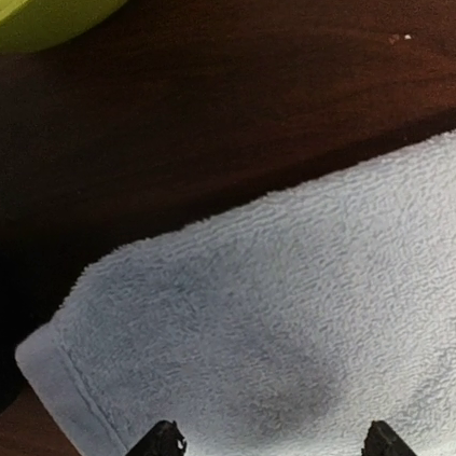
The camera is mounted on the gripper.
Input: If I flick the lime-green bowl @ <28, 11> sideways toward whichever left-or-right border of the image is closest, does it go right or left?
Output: left
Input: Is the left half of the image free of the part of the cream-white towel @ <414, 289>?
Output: yes
